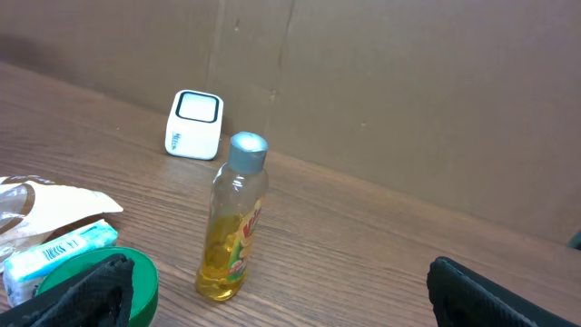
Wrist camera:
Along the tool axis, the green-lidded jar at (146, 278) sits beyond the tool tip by 7.2 cm.
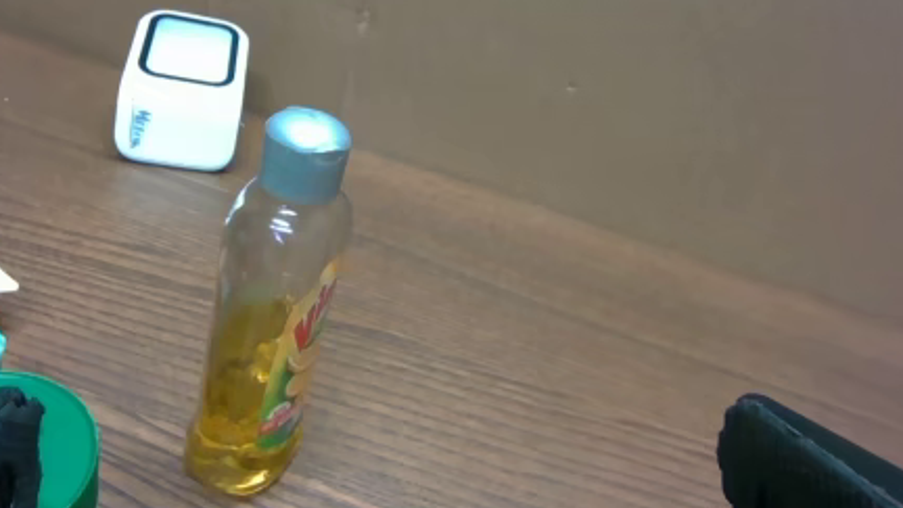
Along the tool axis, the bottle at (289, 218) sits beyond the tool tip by 13.9 cm.
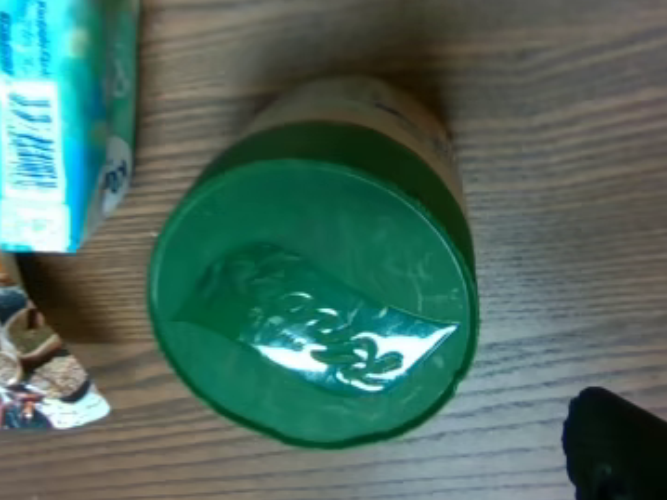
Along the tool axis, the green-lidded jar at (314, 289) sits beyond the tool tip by 2.5 cm.
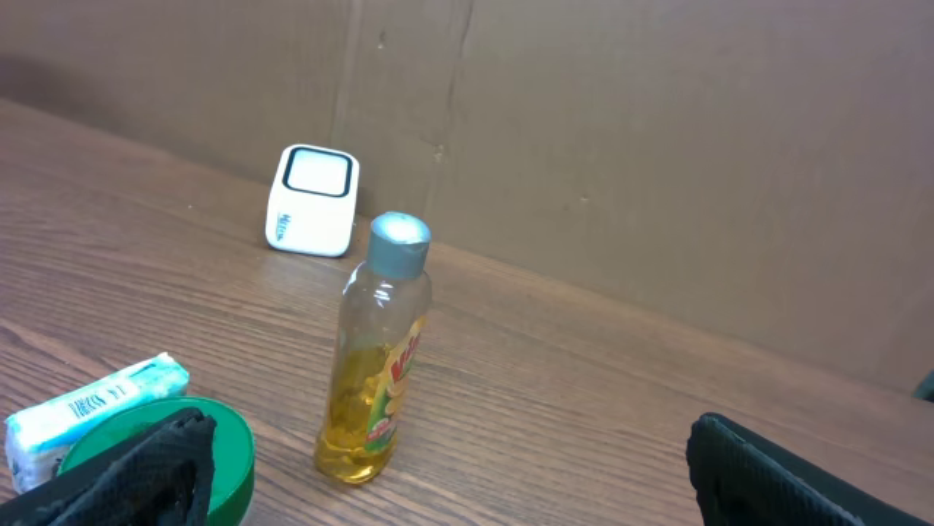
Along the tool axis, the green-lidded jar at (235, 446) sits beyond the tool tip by 7.2 cm.
